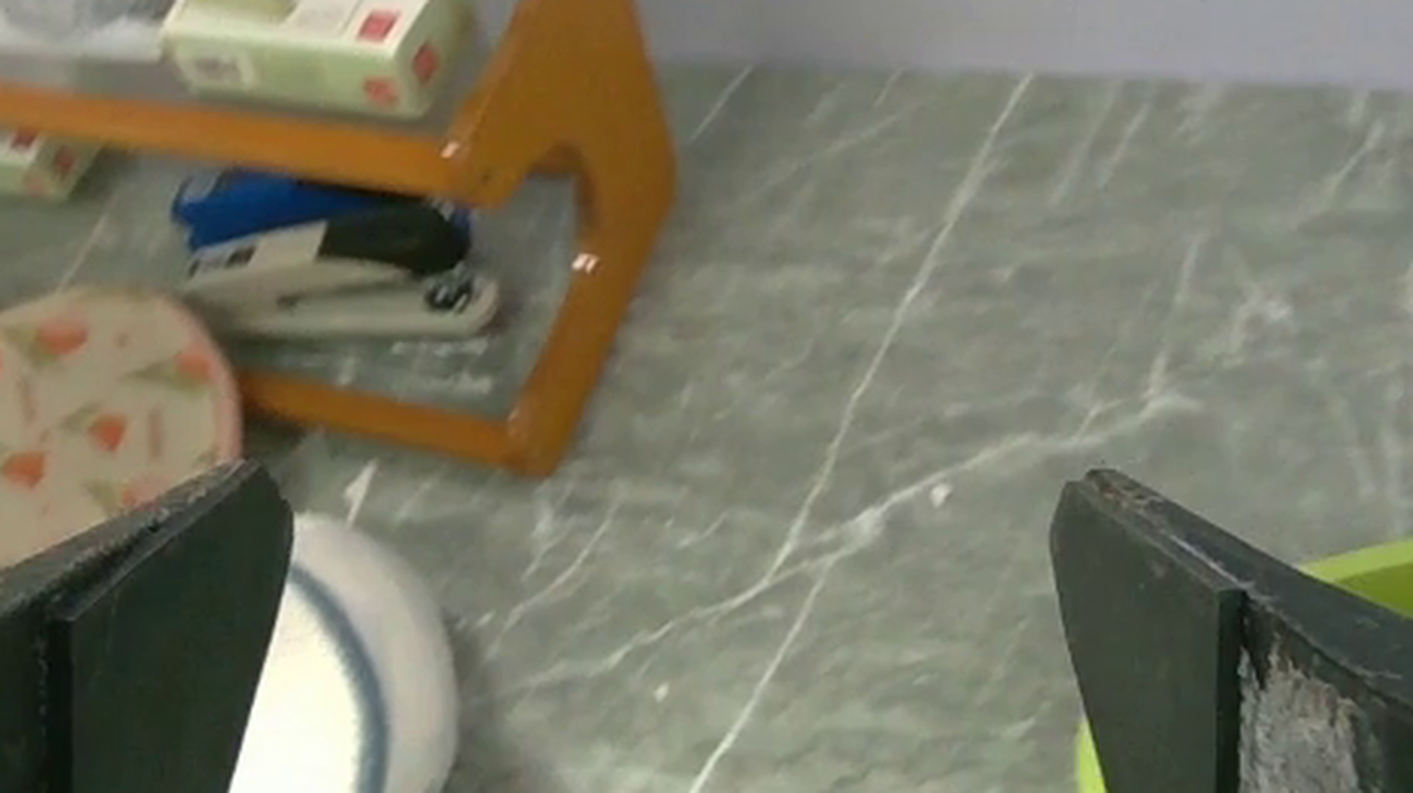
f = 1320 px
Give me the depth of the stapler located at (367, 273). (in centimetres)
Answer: About 60.6 centimetres from the camera.
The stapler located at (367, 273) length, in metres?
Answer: Roughly 0.139 metres.
